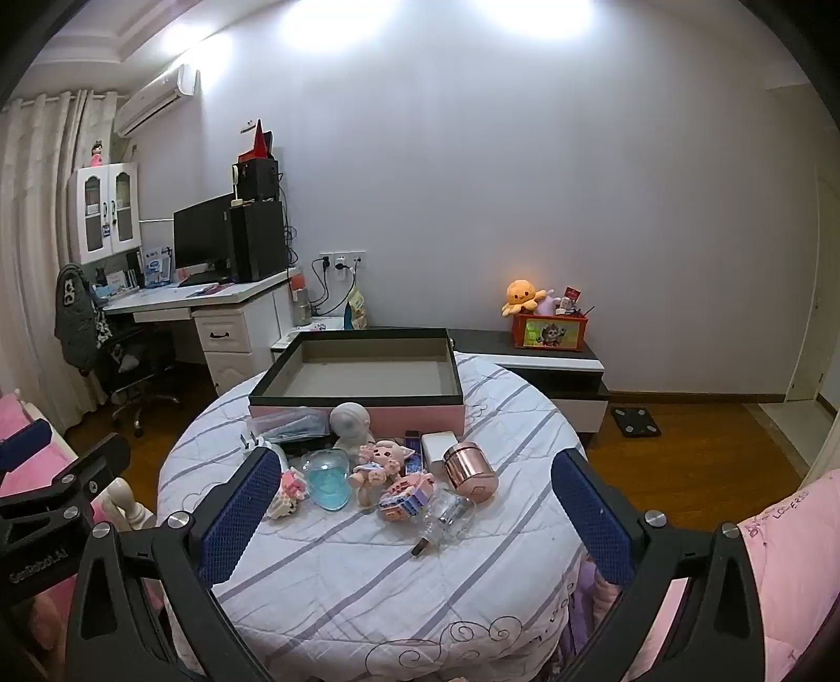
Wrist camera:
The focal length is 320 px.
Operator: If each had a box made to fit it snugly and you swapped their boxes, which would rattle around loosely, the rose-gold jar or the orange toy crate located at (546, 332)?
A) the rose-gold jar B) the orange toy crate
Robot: A) the rose-gold jar
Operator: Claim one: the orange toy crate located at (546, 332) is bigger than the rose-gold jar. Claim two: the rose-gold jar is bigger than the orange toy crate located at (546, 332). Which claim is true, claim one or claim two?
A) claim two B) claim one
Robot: B) claim one
